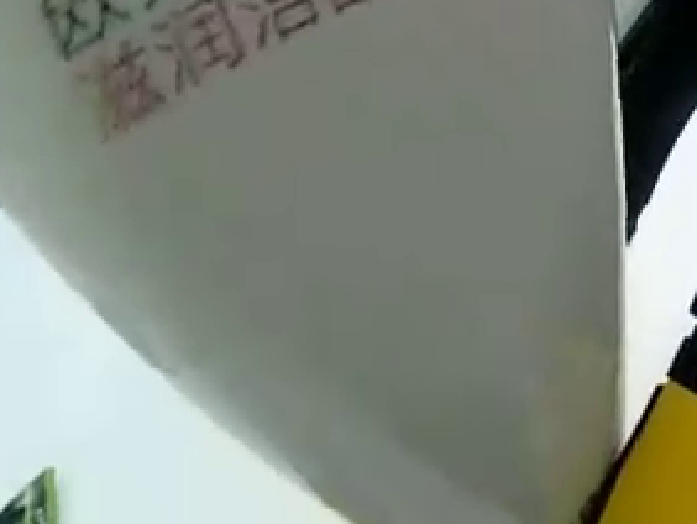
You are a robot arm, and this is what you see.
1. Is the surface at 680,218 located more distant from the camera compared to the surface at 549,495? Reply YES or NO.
YES.
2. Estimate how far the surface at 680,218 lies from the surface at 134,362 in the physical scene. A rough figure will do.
Best guess: 275 mm.
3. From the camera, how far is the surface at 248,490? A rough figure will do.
It's 175 mm away.
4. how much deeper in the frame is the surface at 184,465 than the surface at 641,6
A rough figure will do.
Roughly 122 mm.
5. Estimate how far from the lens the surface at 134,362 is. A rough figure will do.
Roughly 262 mm.
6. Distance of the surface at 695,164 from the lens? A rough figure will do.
Roughly 207 mm.
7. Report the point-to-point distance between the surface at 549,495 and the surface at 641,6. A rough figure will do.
~83 mm
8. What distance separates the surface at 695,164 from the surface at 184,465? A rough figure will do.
About 267 mm, straight-line.
